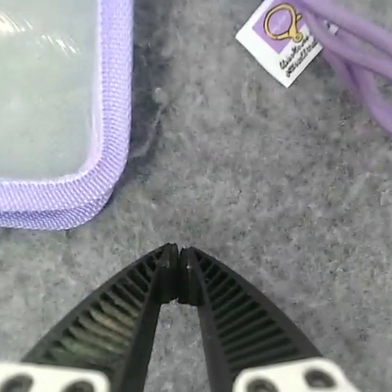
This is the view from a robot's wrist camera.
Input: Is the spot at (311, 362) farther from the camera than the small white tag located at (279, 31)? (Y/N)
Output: N.
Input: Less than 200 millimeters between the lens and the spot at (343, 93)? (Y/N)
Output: Y.
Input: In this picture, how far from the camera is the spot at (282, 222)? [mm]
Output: Roughly 137 millimeters.
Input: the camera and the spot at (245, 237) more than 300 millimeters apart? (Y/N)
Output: N.
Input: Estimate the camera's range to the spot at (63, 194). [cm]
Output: Roughly 12.5 centimeters.
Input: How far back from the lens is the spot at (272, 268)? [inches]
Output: Roughly 5.3 inches.
